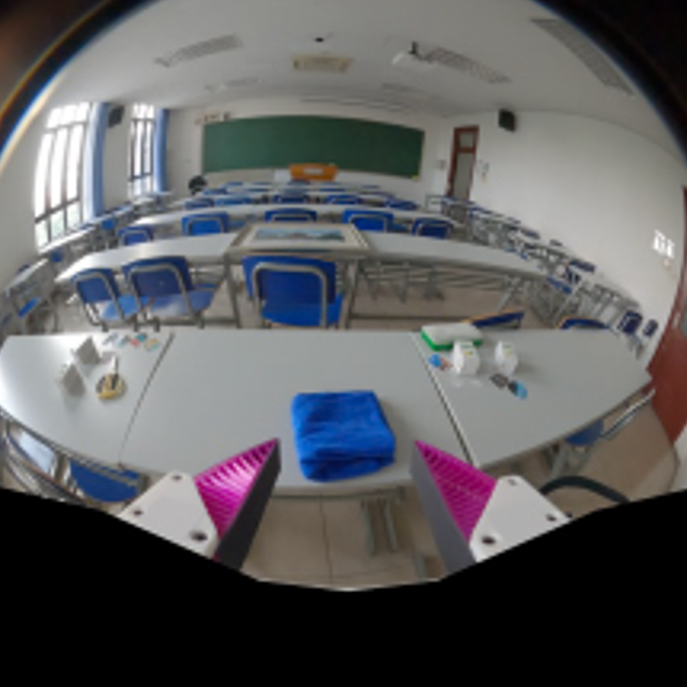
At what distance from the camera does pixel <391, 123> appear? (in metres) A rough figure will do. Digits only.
5.3
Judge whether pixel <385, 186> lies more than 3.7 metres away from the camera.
yes
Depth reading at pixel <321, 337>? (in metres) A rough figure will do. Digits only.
0.7
